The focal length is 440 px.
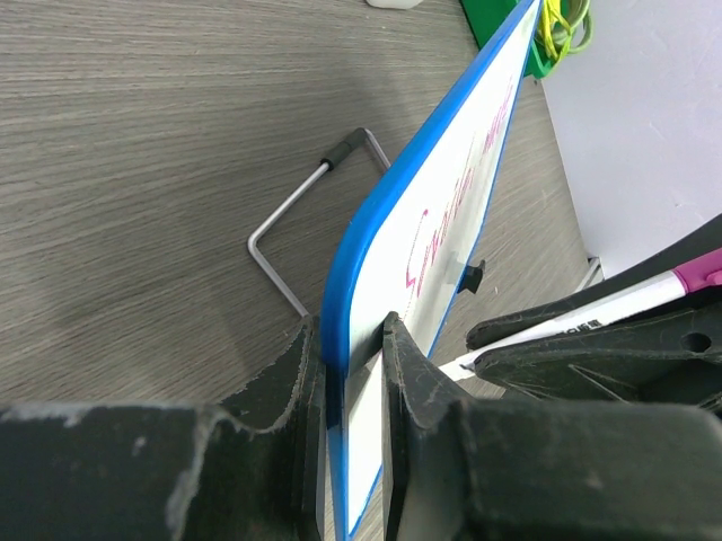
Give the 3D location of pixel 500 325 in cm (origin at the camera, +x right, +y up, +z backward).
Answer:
(6.1, -2.3, -19.5)

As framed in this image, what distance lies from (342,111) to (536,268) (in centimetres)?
35.9

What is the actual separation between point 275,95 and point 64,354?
0.194 m

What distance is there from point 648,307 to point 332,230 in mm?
193

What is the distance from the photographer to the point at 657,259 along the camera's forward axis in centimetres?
18.7

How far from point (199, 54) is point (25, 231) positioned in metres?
0.136

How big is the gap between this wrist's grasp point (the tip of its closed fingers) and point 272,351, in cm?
12.0

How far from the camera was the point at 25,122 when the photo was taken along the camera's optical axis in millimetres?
183

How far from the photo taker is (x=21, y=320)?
0.173m

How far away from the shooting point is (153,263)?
21.3cm

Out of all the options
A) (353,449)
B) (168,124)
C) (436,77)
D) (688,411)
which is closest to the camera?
(688,411)

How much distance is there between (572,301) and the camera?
192 mm

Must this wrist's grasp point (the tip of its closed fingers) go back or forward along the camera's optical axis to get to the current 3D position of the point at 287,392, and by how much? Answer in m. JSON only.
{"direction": "back", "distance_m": 0.065}

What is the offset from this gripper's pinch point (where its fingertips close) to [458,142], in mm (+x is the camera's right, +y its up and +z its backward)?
(39, 66, -14)

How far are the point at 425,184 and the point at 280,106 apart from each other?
188 mm

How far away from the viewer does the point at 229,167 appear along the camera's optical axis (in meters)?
0.253

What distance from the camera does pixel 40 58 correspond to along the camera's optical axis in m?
0.191

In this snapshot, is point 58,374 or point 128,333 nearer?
point 58,374

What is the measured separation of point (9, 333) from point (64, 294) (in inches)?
0.93

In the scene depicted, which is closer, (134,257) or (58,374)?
(58,374)

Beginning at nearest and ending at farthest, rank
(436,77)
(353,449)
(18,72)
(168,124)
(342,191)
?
(353,449) → (18,72) → (168,124) → (342,191) → (436,77)

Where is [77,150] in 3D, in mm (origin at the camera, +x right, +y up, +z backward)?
(-127, 55, -196)

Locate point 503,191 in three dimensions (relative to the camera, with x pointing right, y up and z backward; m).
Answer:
(0.170, 0.099, -0.532)

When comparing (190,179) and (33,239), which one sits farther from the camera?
(190,179)

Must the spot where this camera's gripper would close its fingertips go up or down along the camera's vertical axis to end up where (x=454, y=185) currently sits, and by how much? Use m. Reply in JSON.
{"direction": "up", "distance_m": 0.055}

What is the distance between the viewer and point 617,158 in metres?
0.696

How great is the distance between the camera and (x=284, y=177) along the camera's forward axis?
282 millimetres
